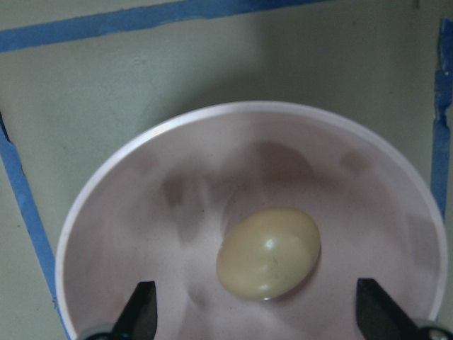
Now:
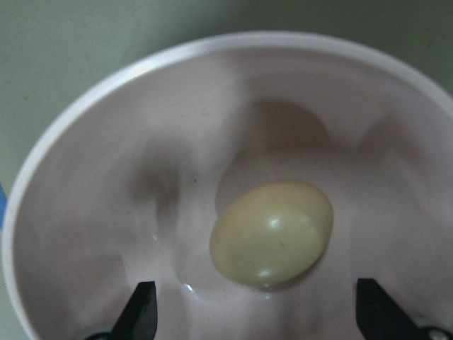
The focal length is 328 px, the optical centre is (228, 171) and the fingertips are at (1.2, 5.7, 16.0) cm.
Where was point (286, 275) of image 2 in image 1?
[281, 288]
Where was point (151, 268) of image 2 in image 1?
[166, 287]
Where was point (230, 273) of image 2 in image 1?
[233, 287]
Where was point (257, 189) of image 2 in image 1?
[255, 216]
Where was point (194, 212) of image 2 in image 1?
[202, 238]
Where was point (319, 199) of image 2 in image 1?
[307, 222]
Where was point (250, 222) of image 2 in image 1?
[249, 243]
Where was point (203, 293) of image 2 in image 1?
[213, 311]
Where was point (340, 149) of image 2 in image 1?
[323, 180]
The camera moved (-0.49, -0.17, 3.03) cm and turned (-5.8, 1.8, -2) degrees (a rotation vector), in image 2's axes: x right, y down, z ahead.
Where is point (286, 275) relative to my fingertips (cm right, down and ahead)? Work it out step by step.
Same point in image 1: (281, 288)
Lens distortion: small
Corrected for the turn = (281, 288) rotated by (5.8, -1.8, 2) degrees = (266, 253)
Parallax in y = 253 - 275 = -22 px
Pixels from centre = 253 - 171 = 82 px
Depth = (focal length · move down - pixels from centre · move ahead) / parallax = (328 · (-0.17) - 82 · 3.03) / (-22) = (-55.76 - 248.46) / (-22) = -304.22 / (-22) = 13.8 cm
Right of the camera = (x - centre x) · depth / focal length = (286 - 228) · 13.8 / 328 = 2.4 cm
Down from the camera = (y - centre y) · depth / focal length = (275 - 171) · 13.8 / 328 = 4.4 cm
Offset = (right, down, depth) - fingertips = (2.4, 4.4, 13.8) - (1.2, 5.7, 16.0) = (1.2, -1.3, -2.2) cm
Between the fingers? maybe
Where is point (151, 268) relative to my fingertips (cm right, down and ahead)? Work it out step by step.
Same point in image 1: (166, 287)
Lens distortion: small
Corrected for the turn = (166, 287) rotated by (5.8, -1.8, 2) degrees = (154, 249)
Parallax in y = 249 - 268 = -19 px
Pixels from centre = 249 - 171 = 78 px
Depth = (focal length · move down - pixels from centre · move ahead) / parallax = (328 · (-0.17) - 78 · 3.03) / (-19) = (-55.76 - 236.34) / (-19) = -292.1 / (-19) = 15.4 cm
Right of the camera = (x - centre x) · depth / focal length = (151 - 228) · 15.4 / 328 = -3.6 cm
Down from the camera = (y - centre y) · depth / focal length = (268 - 171) · 15.4 / 328 = 4.6 cm
Offset = (right, down, depth) - fingertips = (-3.6, 4.6, 15.4) - (1.2, 5.7, 16.0) = (-4.8, -1.1, -0.6) cm
Between the fingers? maybe
